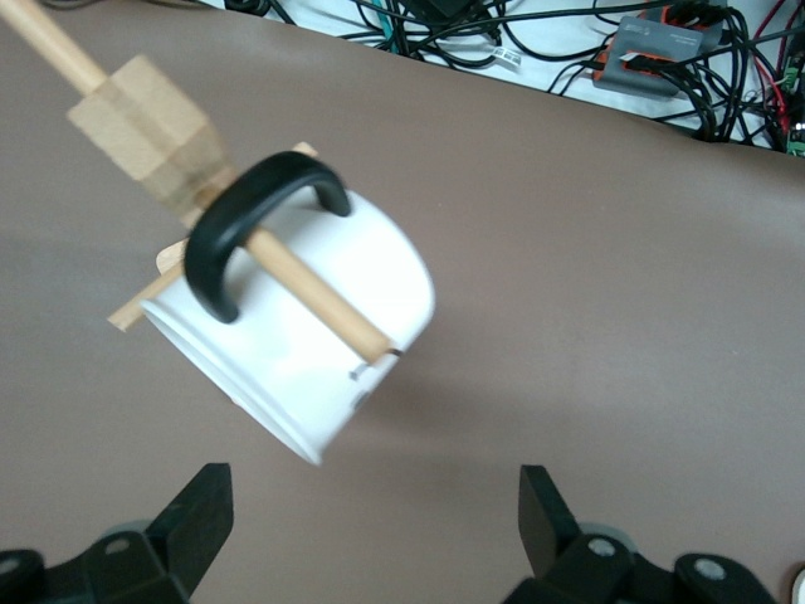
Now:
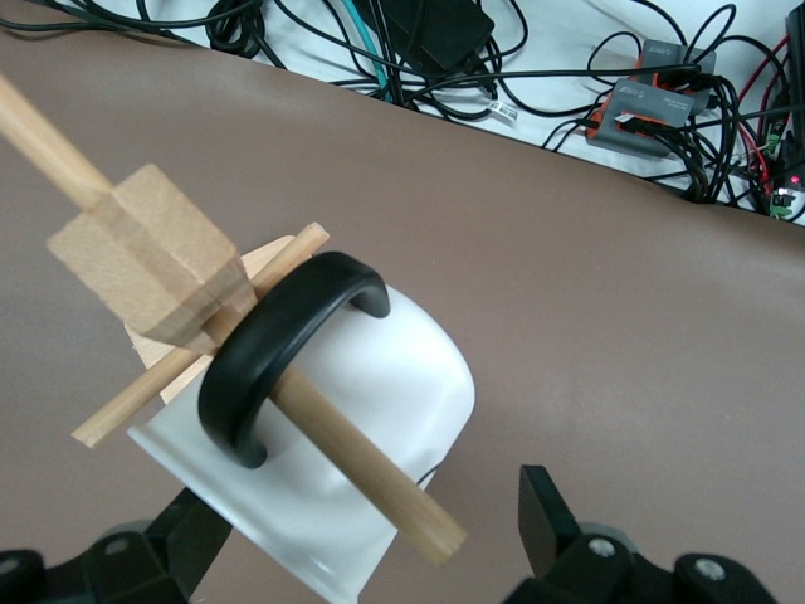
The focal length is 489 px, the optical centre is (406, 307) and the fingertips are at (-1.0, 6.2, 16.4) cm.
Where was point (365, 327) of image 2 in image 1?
[331, 224]
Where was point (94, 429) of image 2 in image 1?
[125, 315]
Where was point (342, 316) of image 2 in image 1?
[313, 215]
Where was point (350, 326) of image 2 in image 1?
[319, 223]
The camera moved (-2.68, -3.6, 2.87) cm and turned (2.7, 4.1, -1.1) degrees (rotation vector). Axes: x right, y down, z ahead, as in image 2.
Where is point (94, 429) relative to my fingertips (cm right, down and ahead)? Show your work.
Same point in image 1: (125, 315)
Lens distortion: small
Without the rotation = (125, 315) rotated by (-2.7, -4.1, 1.1) degrees = (76, 333)
Parallax in y = 333 - 429 = -96 px
Pixels from centre = 333 - 307 = 26 px
Depth = (focal length * move down - pixels from centre * move ahead) / parallax = (489 * (-3.6) - 26 * 2.87) / (-96) = (-1760.4 - 74.62) / (-96) = -1835.02 / (-96) = 19.1 cm
Right of the camera = (x - centre x) * depth / focal length = (94 - 406) * 19.1 / 489 = -12.2 cm
Down from the camera = (y - centre y) * depth / focal length = (429 - 307) * 19.1 / 489 = 4.8 cm
Offset = (right, down, depth) - fingertips = (-12.2, 4.8, 19.1) - (-1.0, 6.2, 16.4) = (-11.2, -1.4, 2.7) cm
Between the fingers? no
